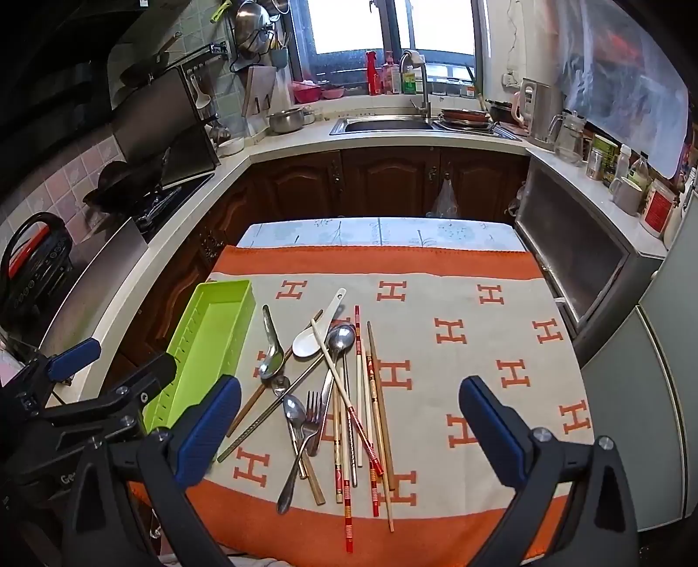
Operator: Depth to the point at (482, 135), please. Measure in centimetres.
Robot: 81.0 cm
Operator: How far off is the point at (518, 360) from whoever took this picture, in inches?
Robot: 12.9 in
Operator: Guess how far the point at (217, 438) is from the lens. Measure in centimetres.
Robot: 8.6 cm
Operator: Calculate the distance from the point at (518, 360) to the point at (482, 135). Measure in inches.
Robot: 36.4 in
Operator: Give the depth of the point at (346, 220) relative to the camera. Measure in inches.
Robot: 24.4 in
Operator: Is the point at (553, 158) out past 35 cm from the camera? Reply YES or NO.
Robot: YES
